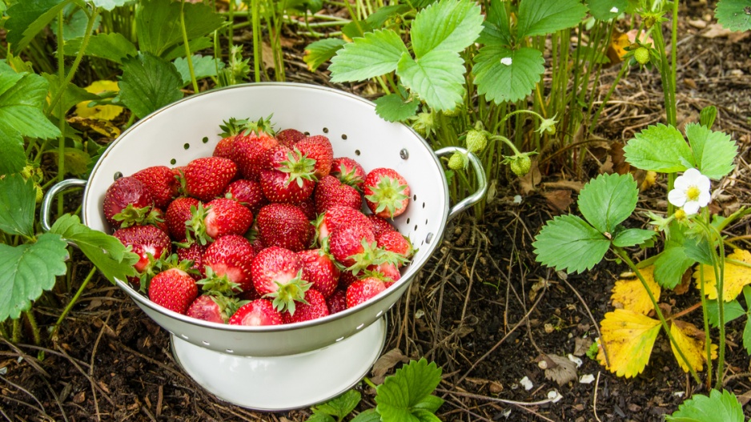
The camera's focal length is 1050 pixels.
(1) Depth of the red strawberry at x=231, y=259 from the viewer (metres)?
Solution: 0.678 m
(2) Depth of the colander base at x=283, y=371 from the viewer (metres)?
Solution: 0.715 m
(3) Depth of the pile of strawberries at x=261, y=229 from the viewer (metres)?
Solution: 0.714 m
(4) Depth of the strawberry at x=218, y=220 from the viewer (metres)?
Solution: 0.698 m
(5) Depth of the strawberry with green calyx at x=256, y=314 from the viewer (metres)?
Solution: 0.642 m
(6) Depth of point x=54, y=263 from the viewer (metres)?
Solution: 0.586 m
